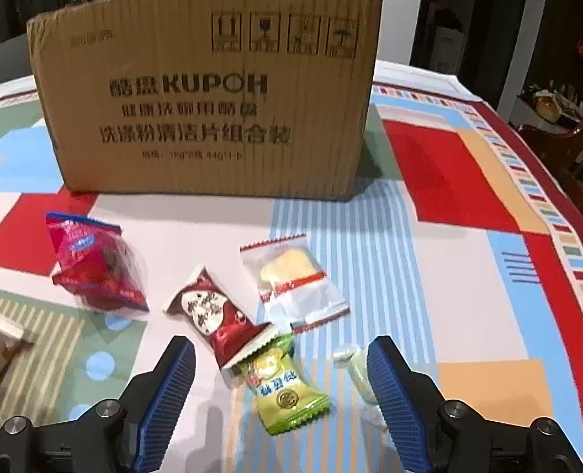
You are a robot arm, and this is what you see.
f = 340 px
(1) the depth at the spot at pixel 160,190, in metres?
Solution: roughly 0.243 metres
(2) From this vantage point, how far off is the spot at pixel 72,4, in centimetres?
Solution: roughly 116.5 centimetres
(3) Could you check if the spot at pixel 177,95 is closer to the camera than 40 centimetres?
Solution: yes
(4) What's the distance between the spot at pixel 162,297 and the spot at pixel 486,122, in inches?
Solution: roughly 19.2 inches
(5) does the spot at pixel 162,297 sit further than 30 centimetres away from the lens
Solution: no
